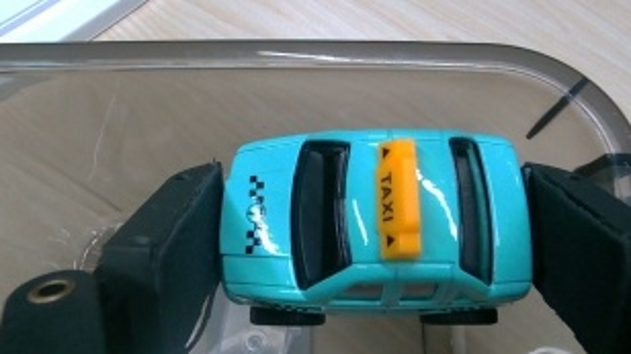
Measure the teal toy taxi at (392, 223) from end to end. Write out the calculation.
Real size ≈ 5.9 cm
Opposite edges: (220, 223), (529, 223)
Size in the image = 529 − 220 = 309 px
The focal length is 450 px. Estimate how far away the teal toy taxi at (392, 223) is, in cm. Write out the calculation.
Depth = focal length × real size / size in the image = 450 × 5.9 / 309 = 8.6 cm
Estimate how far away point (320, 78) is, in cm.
13.2
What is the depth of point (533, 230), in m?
0.088
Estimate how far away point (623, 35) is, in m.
0.283
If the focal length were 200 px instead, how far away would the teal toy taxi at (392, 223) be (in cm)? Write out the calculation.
Depth = focal length × real size / size in the image = 200 × 5.9 / 309 = 3.8 cm
